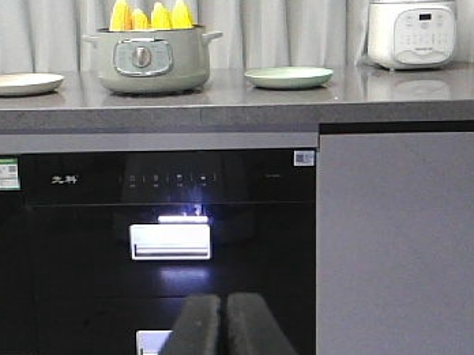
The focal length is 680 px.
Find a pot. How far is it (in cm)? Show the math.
Location: (138, 60)
Opposite edges: (96, 61), (208, 58)
Size in pixels = sqrt((208 - 96)^2 + (61 - 58)^2) = 112 px
Actual size: about 24.2 cm
Depth = focal length * actual size / size in pixels = 680 * 24.2 / 112 = 146.9 cm
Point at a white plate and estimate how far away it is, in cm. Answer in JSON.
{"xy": [26, 87], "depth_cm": 144.6}
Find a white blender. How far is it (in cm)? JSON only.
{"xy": [410, 27], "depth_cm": 164.7}
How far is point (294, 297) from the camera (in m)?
1.376
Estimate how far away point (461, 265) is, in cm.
134.0
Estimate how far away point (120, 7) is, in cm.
150.2
